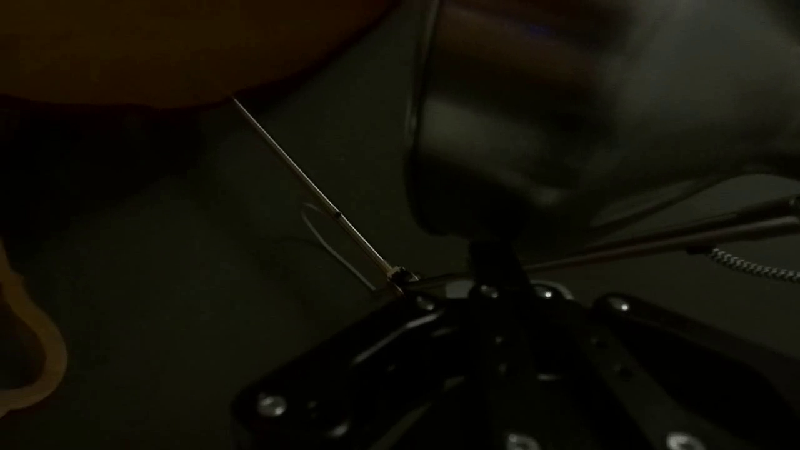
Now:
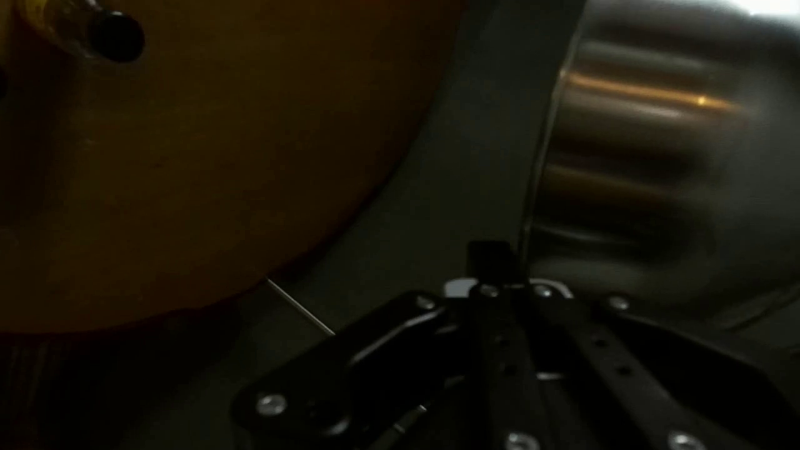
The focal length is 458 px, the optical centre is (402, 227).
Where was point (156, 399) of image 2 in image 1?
[106, 198]
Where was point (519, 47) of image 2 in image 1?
out of view
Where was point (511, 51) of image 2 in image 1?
out of view
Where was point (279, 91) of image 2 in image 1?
out of view
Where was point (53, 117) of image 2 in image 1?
out of view
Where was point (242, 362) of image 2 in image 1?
[197, 179]
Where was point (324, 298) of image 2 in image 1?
[290, 133]
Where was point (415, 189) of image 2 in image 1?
[404, 41]
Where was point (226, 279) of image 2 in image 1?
[191, 86]
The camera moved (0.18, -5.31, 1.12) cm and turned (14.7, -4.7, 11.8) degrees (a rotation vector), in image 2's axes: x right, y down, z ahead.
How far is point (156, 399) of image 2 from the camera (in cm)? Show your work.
In image 1: (106, 198)
Lens distortion: small
Corrected for the turn = (106, 198) rotated by (-14.7, 4.7, -11.8) degrees = (160, 372)
Shift in y = 372 - 399 = -27 px
Pixels from centre = 372 - 227 = 145 px
Depth = (focal length · move down - pixels from centre · move ahead) / shift = (458 · (-5.31) - 145 · 1.12) / (-27) = (-2431.98 - 162.4) / (-27) = -2594.38 / (-27) = 96.1 cm
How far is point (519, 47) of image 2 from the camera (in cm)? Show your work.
In image 1: out of view, so can't triangulate
Estimated depth ≈ 112.1 cm
